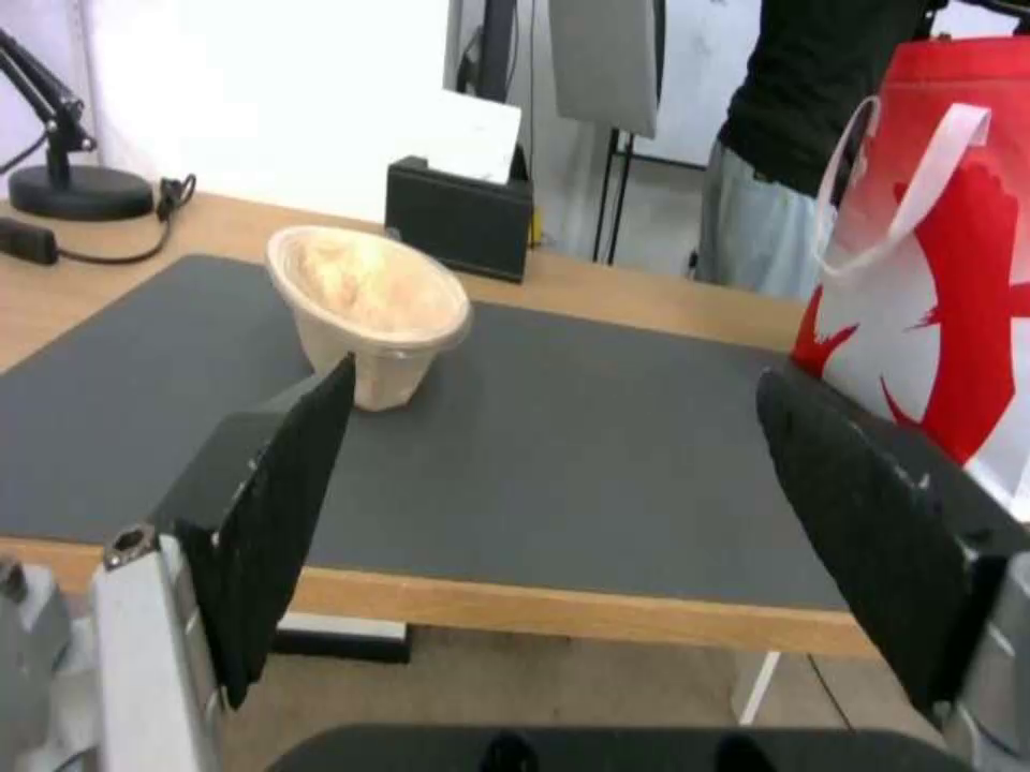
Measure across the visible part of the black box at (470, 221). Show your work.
Actual span: about 19.6 cm
Opposite edges: (386, 202), (527, 234)
Span in the image = sqrt((527 - 386)^2 + (234 - 202)^2) = 145 px
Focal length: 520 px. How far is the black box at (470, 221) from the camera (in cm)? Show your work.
Depth = focal length * actual span / span in the image = 520 * 19.6 / 145 = 70.3 cm
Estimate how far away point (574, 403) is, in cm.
48.6
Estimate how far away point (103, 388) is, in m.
0.36
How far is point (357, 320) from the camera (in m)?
0.48
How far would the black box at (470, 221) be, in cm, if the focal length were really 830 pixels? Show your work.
Depth = focal length * actual span / span in the image = 830 * 19.6 / 145 = 112.2 cm
